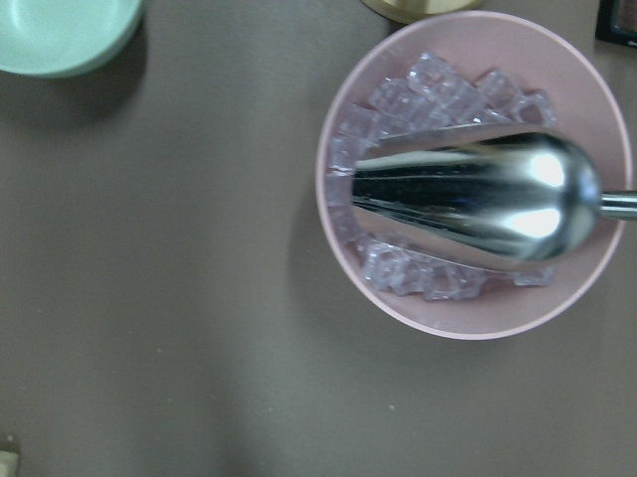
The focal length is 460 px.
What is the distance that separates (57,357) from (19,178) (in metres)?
0.14

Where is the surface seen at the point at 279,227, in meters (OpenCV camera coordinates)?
(-0.032, -0.008, 0.359)

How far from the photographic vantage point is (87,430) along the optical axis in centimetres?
34.6

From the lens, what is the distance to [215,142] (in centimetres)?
35.2

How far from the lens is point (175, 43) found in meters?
0.35

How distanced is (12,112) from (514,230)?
355 millimetres

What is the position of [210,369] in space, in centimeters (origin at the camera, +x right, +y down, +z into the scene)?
(-8.4, 10.2, 35.6)

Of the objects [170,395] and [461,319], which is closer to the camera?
[461,319]

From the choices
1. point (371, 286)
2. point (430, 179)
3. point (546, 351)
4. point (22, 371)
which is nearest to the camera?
point (430, 179)

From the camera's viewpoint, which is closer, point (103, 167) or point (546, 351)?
point (103, 167)

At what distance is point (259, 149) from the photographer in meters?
0.36

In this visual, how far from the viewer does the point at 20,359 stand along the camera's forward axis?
1.110ft

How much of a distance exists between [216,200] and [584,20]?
343mm

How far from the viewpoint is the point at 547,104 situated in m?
0.32

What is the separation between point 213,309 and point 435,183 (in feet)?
0.63

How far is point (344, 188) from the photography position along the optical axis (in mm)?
286

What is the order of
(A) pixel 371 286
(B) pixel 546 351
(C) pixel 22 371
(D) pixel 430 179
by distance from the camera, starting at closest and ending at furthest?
(D) pixel 430 179, (A) pixel 371 286, (C) pixel 22 371, (B) pixel 546 351

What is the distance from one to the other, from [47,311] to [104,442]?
4.25 inches

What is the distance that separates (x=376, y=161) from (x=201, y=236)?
0.494 ft

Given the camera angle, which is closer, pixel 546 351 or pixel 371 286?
pixel 371 286

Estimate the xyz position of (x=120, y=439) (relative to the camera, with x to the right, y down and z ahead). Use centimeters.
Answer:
(-15.1, 15.4, 34.9)

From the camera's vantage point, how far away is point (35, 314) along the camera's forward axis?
1.112 feet

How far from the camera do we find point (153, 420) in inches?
13.84
